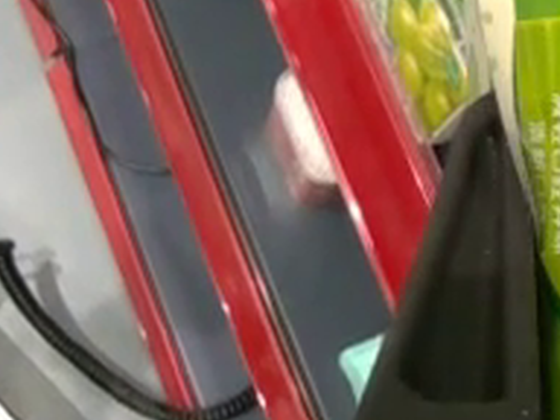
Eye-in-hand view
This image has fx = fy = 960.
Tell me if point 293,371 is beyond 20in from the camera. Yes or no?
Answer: Yes.
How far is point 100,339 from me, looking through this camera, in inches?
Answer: Depth: 46.1in.
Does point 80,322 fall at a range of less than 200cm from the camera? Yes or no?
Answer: Yes.
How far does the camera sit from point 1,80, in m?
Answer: Looks like 1.231m.
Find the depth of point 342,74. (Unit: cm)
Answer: 33.1cm, roughly.
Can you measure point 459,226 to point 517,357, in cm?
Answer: ~1.8cm
